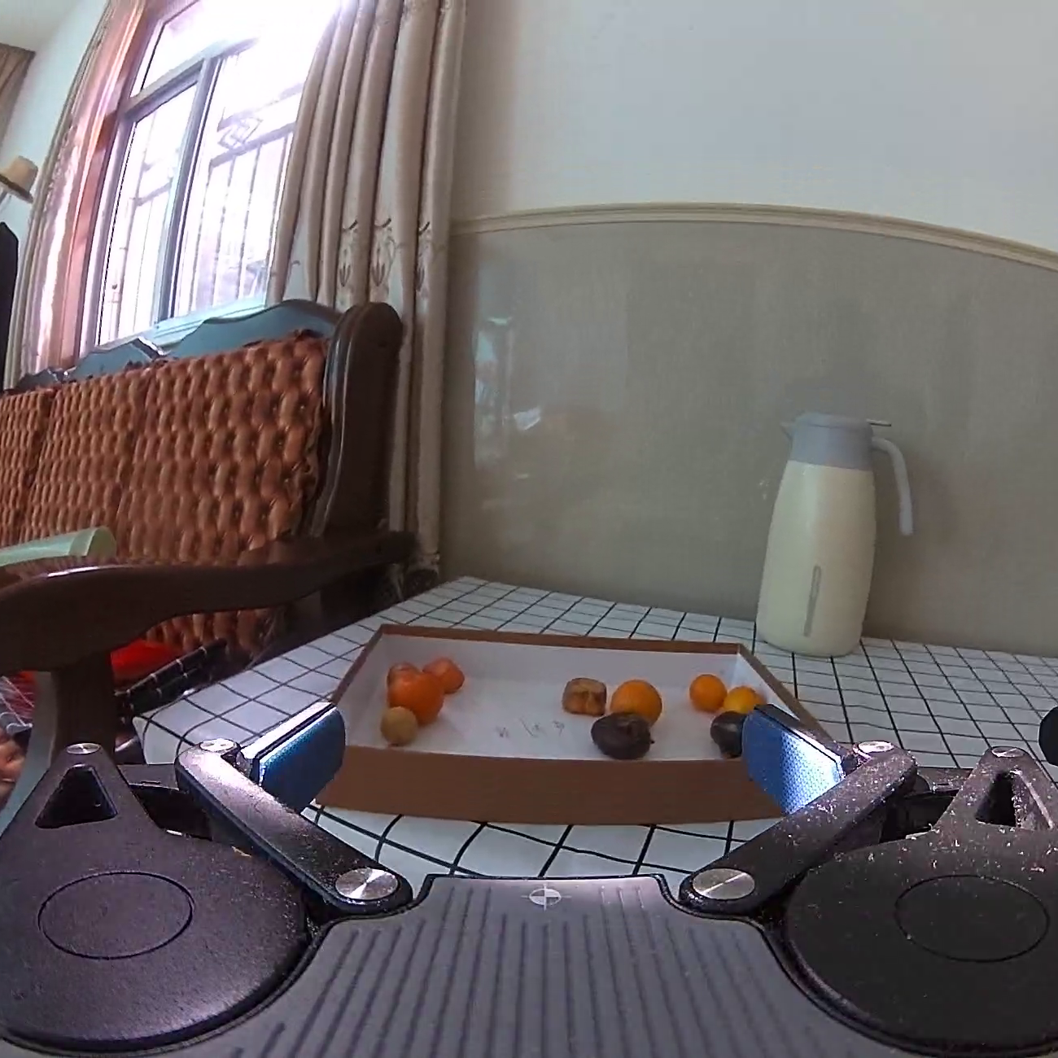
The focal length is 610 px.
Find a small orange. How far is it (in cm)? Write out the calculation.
Position in the image: (634, 696)
Endpoints: (613, 692), (661, 706)
Apparent span = sqrt((661 - 613)**2 + (706 - 692)**2) = 50 px
Physical span ~ 3.9 cm
Depth = focal length * physical span / apparent span = 610 * 3.9 / 50 = 47.6 cm
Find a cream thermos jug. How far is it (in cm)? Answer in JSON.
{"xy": [815, 589], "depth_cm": 62.5}
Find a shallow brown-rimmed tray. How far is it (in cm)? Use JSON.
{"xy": [480, 769], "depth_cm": 32.9}
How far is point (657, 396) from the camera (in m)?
0.798
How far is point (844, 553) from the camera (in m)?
0.614
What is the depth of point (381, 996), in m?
0.043
